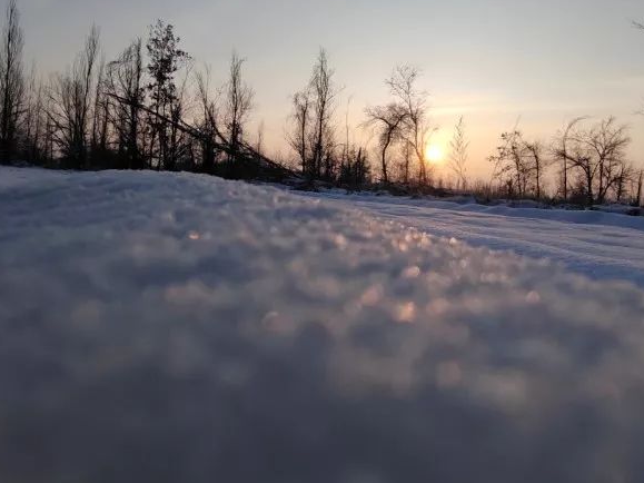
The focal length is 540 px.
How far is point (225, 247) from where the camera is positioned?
54 cm

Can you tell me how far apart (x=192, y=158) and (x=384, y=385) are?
385 inches

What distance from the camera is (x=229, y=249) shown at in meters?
0.53

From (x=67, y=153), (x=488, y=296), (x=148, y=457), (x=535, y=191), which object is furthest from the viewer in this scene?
(x=535, y=191)

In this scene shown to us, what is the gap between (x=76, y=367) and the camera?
0.34 m

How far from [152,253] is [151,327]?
0.47ft

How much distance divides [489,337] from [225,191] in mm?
523

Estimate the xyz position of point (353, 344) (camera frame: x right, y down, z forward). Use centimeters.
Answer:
(2, 7, 36)

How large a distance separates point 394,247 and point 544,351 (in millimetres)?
249

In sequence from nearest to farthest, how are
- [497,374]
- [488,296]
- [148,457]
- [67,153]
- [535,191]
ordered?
[148,457], [497,374], [488,296], [67,153], [535,191]

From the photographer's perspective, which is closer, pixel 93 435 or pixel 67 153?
pixel 93 435

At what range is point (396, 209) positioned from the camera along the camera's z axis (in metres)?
2.12

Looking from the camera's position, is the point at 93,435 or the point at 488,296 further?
the point at 488,296

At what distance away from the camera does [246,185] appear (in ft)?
3.28

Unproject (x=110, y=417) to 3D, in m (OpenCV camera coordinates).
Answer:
(-0.11, 0.09, 0.30)

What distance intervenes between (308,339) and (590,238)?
3.79 feet

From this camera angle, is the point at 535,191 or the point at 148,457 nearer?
the point at 148,457

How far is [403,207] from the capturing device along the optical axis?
228cm

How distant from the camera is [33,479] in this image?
27cm

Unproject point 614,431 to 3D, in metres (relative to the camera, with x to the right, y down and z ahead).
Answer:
(0.15, 0.10, 0.29)

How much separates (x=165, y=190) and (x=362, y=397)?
21.7 inches

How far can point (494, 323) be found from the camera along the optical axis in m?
0.40

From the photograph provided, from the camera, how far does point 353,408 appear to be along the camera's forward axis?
305mm
